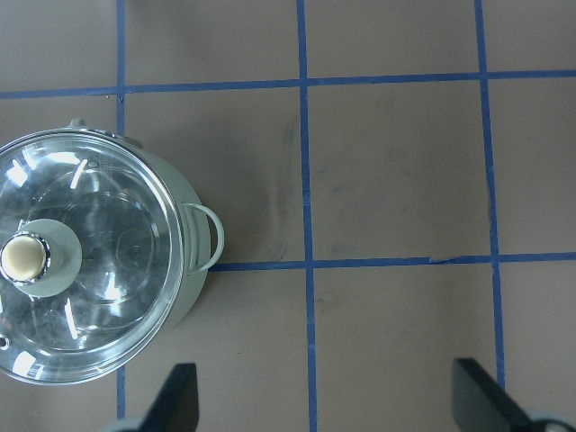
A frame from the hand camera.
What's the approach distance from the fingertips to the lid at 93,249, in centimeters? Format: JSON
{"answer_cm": 30.4}
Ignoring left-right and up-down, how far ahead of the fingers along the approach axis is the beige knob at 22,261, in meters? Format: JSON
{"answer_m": 0.176}
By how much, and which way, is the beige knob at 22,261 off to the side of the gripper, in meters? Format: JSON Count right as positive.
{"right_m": -0.228}
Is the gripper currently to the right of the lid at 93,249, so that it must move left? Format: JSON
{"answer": true}
